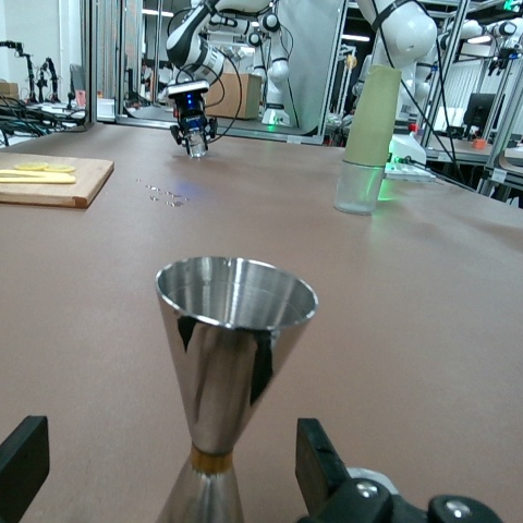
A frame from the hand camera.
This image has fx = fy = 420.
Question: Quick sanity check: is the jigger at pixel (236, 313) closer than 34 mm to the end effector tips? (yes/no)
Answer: no

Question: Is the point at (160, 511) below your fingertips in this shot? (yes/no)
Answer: yes

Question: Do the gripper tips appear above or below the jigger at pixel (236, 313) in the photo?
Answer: below

